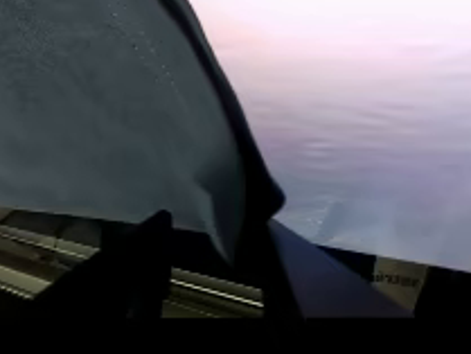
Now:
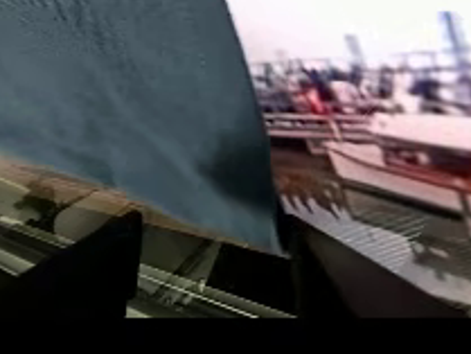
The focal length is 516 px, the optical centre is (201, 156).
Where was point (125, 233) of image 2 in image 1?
on the gripper
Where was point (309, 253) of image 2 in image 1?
on the gripper
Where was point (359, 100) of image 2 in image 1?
moved
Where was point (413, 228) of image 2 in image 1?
moved
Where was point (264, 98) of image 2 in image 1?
moved
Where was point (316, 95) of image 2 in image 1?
moved
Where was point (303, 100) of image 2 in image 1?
moved
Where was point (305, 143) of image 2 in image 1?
moved
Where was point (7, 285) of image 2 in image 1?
on the gripper
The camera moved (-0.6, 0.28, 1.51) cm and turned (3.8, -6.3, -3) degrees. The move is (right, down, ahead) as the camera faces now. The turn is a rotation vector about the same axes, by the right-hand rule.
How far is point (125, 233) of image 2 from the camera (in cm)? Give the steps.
Same point in image 1: it moves with the camera, so can't triangulate
Depth: about 14.3 cm
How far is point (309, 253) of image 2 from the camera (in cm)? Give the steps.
Same point in image 1: it moves with the camera, so can't triangulate
Depth: about 13.7 cm
